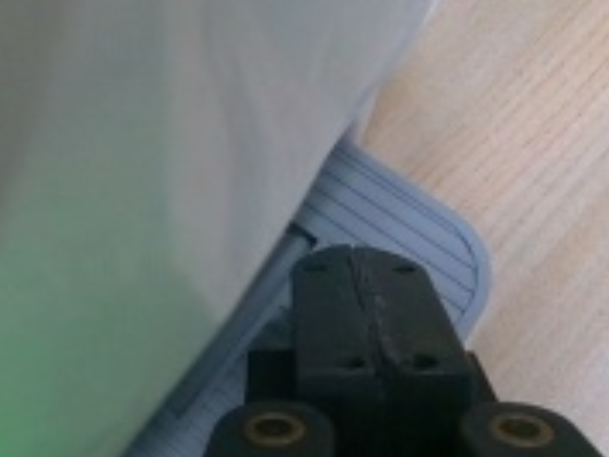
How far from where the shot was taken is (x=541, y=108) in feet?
0.457

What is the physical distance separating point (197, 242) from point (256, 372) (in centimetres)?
2.5

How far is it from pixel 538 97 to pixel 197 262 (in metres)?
0.073

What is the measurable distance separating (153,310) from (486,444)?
54 millimetres

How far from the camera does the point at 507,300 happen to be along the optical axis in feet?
0.408

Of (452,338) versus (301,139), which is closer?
(452,338)

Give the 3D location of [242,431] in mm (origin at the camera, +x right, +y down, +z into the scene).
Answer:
(-6, 19, 70)

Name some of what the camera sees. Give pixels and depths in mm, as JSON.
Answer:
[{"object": "grey ribbed pedal", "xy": [404, 218], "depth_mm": 133}]

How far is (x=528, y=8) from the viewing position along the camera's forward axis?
0.490 feet

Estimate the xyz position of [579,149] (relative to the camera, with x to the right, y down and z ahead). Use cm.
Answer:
(4.9, -1.4, 13.4)

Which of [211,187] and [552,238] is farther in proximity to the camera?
[552,238]

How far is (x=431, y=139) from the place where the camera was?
14.0 cm

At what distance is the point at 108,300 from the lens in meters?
0.100

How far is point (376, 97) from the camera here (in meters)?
0.146

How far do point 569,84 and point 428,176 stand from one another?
0.032 metres

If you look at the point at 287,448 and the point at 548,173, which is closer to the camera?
the point at 287,448

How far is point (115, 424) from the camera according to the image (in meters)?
0.104

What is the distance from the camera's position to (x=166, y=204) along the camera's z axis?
0.102 m
